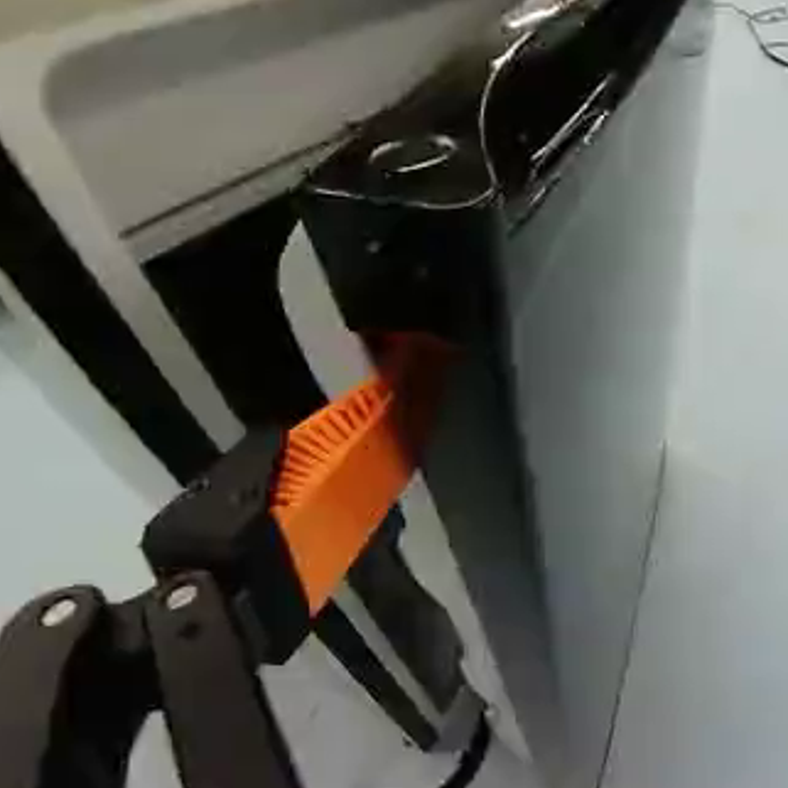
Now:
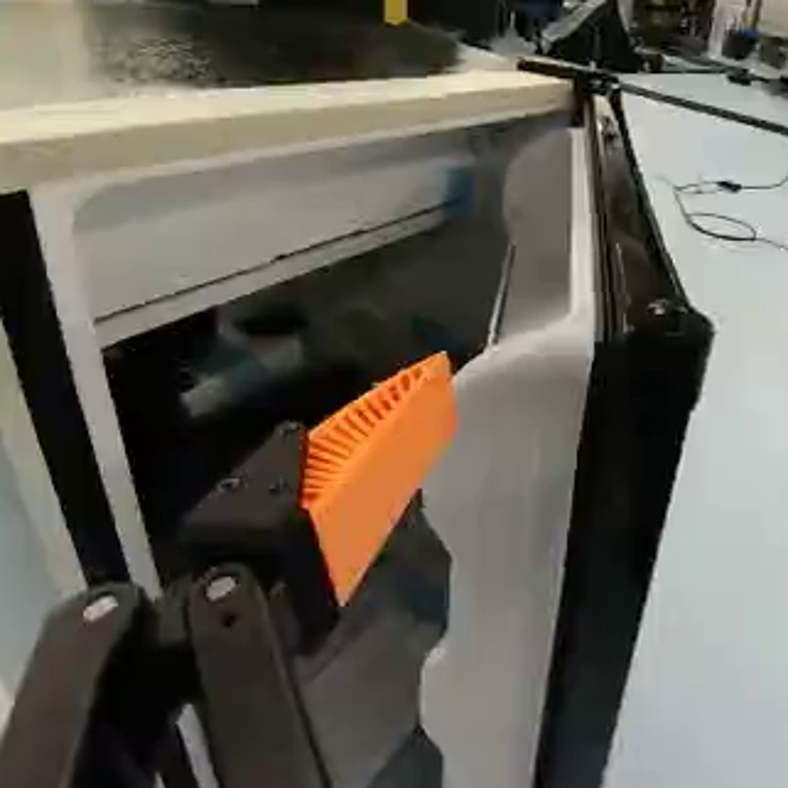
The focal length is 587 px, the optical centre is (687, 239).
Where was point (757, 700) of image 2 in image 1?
out of view
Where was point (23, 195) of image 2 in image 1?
out of view
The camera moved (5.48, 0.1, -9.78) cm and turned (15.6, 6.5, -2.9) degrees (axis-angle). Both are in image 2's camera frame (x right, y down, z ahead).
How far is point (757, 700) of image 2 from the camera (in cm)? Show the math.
Match in image 1: out of view, so can't triangulate
Estimated depth: about 83.0 cm
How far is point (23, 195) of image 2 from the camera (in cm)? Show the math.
Match in image 1: out of view, so can't triangulate
Estimated depth: about 24.1 cm
